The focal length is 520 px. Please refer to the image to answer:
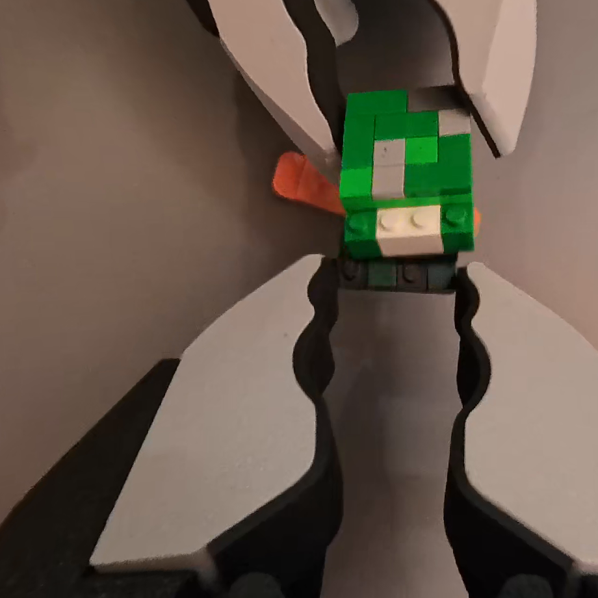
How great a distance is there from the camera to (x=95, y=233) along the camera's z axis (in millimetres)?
211

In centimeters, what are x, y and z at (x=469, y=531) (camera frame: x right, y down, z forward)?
(2.4, 3.2, 6.8)

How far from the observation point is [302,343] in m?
0.098

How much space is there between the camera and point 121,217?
20.9 centimetres

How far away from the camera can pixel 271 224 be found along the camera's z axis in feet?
0.645

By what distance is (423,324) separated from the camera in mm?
183

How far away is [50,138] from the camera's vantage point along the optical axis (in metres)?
0.216

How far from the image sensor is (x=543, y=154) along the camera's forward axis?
17.6 centimetres

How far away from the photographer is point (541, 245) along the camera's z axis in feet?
0.575

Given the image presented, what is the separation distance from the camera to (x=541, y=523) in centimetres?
6.1

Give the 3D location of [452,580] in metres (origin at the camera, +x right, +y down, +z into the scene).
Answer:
(0.055, 0.100, 0.177)

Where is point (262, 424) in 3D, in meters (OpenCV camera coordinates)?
(-0.005, 0.019, 0.082)
